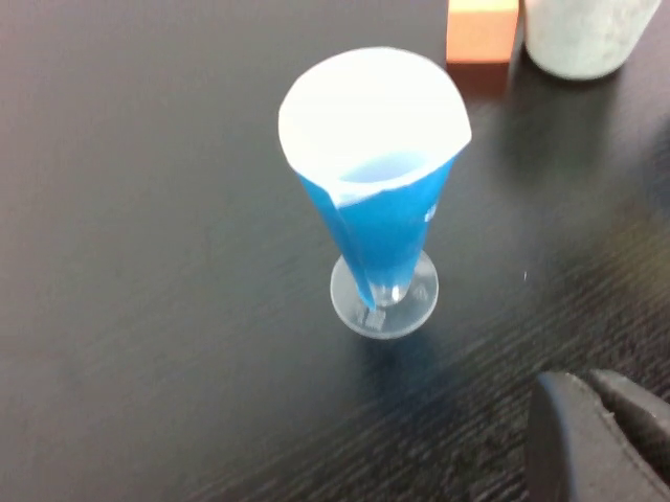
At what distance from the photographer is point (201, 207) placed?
0.348 metres

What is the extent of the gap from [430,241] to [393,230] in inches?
4.31

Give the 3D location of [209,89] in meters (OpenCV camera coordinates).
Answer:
(-0.078, -0.103, 0.392)

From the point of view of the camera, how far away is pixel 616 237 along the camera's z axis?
313 mm

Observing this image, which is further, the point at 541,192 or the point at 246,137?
the point at 246,137

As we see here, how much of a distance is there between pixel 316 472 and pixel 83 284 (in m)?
0.156

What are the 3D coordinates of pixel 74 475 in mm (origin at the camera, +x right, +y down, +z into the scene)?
(-115, 96, 282)

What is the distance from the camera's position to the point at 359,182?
9.87 inches

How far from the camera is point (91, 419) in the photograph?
0.294m

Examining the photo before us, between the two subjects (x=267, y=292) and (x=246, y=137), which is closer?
(x=267, y=292)

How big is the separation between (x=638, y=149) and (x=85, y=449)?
31.0 centimetres

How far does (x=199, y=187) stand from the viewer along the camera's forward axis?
35.5cm

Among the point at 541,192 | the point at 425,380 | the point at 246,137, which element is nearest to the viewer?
the point at 425,380

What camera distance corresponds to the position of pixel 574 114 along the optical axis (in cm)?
35.3

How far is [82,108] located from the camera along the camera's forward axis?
15.54 inches

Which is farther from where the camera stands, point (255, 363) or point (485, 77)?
point (485, 77)

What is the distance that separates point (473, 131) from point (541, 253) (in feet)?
0.274

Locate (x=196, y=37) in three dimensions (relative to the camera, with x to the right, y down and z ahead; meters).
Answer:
(-0.092, -0.143, 0.416)

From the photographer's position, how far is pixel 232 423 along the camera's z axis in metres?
0.287

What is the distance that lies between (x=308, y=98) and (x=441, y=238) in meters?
0.138

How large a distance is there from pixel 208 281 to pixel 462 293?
12.7 cm

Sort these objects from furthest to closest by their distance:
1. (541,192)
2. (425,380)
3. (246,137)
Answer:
(246,137) → (541,192) → (425,380)

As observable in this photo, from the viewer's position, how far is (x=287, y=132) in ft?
0.651
